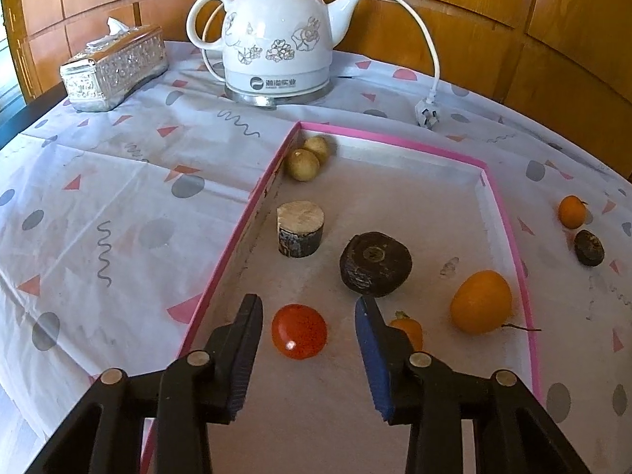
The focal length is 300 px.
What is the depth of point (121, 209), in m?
0.221
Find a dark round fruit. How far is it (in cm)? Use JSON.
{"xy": [375, 263], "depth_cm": 16.5}
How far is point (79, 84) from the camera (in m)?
0.322
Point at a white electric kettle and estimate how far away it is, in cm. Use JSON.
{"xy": [276, 42], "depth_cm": 29.0}
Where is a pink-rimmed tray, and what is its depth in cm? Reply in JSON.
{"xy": [500, 208], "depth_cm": 20.2}
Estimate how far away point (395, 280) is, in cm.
16.3
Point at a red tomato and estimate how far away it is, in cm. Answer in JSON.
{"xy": [298, 330], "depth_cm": 13.6}
